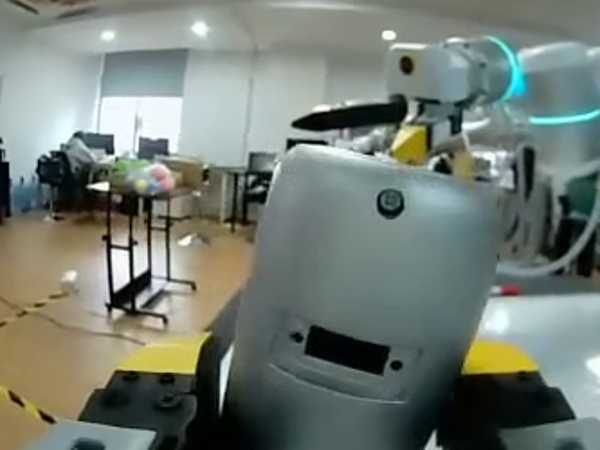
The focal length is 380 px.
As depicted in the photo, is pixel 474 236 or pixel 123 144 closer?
pixel 474 236

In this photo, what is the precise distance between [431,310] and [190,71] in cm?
524.1

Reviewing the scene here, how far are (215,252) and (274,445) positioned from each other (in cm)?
373.0

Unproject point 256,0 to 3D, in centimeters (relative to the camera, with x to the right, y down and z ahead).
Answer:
(-49.5, -230.1, 345.7)

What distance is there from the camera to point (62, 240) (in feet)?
10.804

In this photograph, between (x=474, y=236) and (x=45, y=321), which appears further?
(x=45, y=321)

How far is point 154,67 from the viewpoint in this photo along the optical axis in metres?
4.686

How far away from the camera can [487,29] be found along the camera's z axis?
347.0cm

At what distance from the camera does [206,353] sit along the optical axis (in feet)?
0.310

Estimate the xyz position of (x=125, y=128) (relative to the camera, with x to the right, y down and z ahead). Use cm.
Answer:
(-249.0, -128.0, 486.8)

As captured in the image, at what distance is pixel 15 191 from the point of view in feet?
12.840

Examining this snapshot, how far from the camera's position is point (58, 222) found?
393.8 cm

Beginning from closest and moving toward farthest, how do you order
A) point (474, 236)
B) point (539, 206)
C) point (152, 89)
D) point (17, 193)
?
point (474, 236), point (539, 206), point (17, 193), point (152, 89)

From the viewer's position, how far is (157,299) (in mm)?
2394

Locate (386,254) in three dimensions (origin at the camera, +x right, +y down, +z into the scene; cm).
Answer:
(1.5, 0.5, 6.6)

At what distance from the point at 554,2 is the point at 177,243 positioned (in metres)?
4.468

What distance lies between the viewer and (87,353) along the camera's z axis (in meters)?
1.585

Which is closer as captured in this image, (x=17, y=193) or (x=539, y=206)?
(x=539, y=206)

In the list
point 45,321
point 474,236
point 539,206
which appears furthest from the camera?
point 539,206

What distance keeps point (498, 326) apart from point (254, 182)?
162.54 inches

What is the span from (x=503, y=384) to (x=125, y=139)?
18.233ft

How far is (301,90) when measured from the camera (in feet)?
14.893

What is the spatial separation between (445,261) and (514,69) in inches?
18.99
